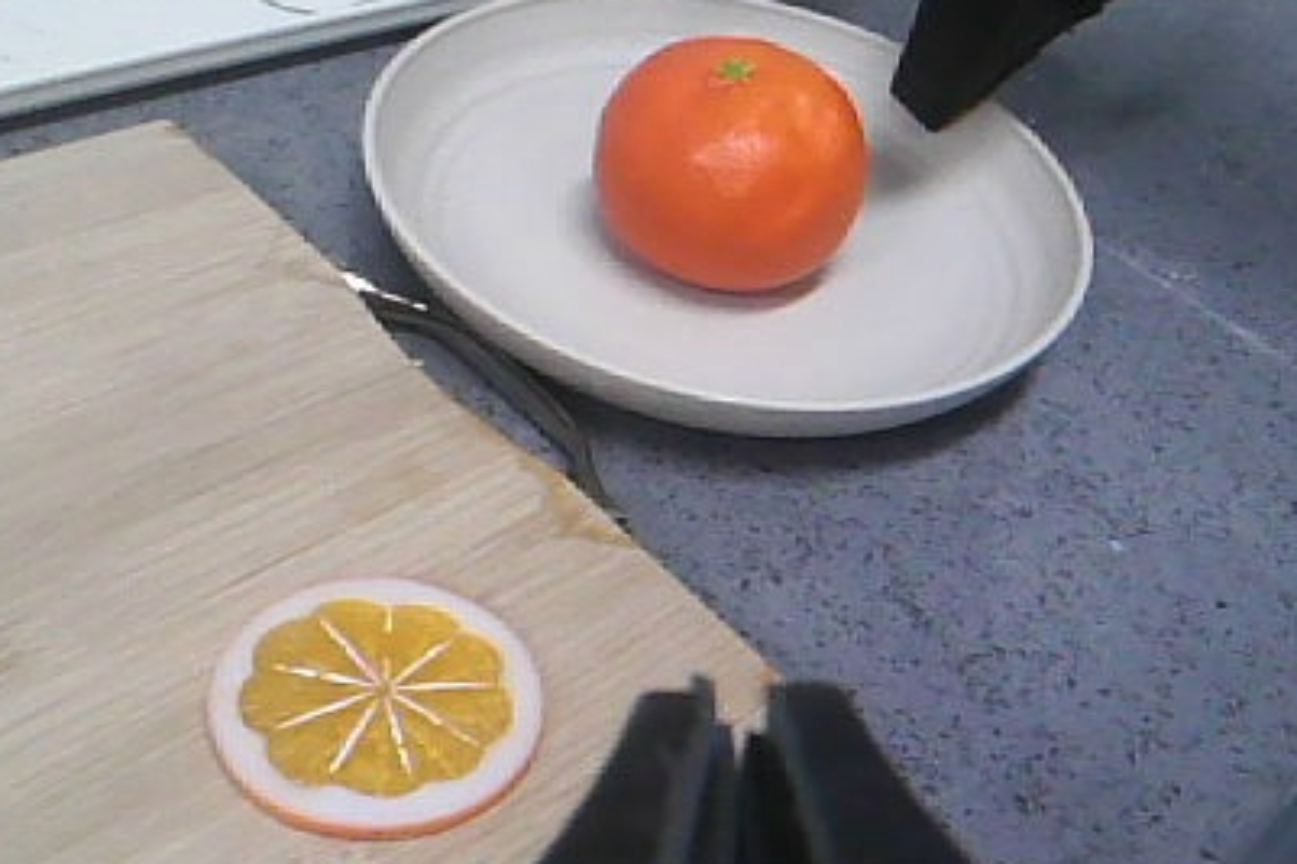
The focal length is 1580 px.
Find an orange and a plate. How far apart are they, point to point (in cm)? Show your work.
Orange: at (729, 140), depth ≈ 39.3 cm
Plate: at (962, 270), depth ≈ 45.7 cm
Difference across the image ≈ 7.2 cm
Depth difference = 45.7 − 39.3 = 6.4 cm
Total distance = √(difference across the image² + depth difference²) = √(7.2² + 6.4²) = 9.6 cm
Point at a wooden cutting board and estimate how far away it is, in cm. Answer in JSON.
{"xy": [46, 412], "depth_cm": 32.9}
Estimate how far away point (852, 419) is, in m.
0.369
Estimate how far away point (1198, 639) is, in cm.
36.6
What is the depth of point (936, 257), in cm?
46.3
